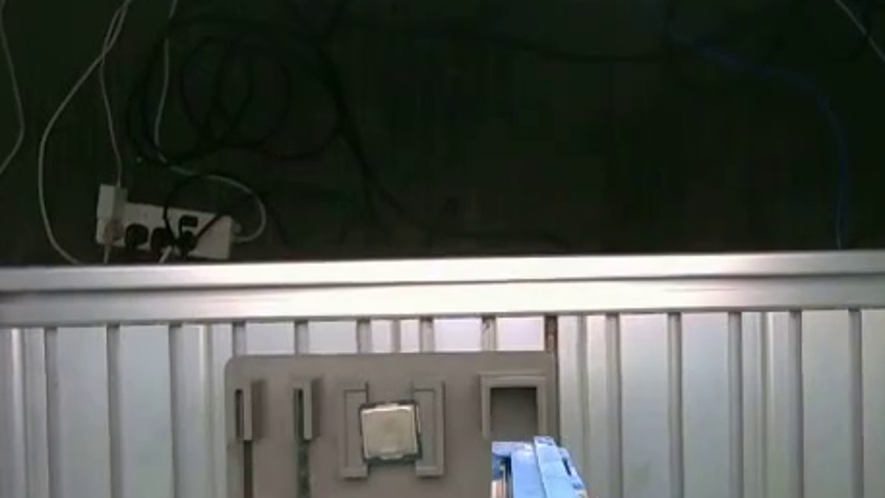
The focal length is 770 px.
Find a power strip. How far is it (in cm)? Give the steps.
Pixel: (134, 225)
Opposite edges: (98, 213), (232, 244)
Span in pixels = √((232 - 98)² + (244 - 213)²) = 138 px
Actual span ≈ 22.9 cm
Distance = focal length · actual span / span in pixels = 770 · 22.9 / 138 = 127.8 cm
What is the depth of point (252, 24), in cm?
131.0
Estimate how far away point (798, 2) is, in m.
1.33
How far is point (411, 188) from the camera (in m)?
1.32
